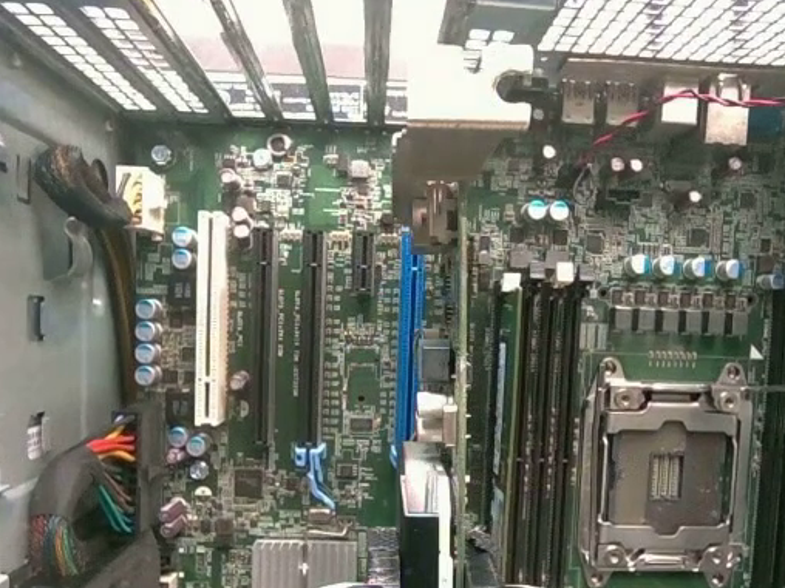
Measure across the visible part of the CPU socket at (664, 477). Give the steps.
True span ≈ 8.4 cm
Edges: (661, 571), (668, 383)
Apparent span = √((668 - 661)² + (571 - 383)²) = 188 px
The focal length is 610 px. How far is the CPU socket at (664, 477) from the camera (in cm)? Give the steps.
Distance from the camera = focal length × true span / apparent span = 610 × 8.4 / 188 = 27.3 cm
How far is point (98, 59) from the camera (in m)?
0.19
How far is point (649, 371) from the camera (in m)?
0.27
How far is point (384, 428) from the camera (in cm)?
26.2
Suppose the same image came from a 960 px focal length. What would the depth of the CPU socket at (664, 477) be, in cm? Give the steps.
Distance from the camera = focal length × true span / apparent span = 960 × 8.4 / 188 = 42.9 cm
